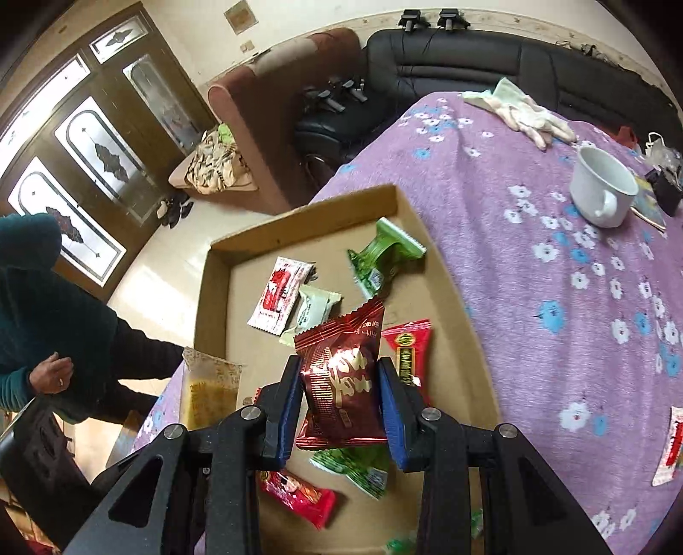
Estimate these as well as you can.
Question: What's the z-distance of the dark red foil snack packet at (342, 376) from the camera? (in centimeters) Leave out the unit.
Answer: 10.0

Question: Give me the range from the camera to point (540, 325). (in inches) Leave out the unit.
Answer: 6.4

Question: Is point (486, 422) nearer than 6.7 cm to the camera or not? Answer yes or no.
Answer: no

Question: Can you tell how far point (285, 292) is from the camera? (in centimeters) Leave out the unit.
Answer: 22.9

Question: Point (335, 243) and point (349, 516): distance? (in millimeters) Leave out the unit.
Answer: 240

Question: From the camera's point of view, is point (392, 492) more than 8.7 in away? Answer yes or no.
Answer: no

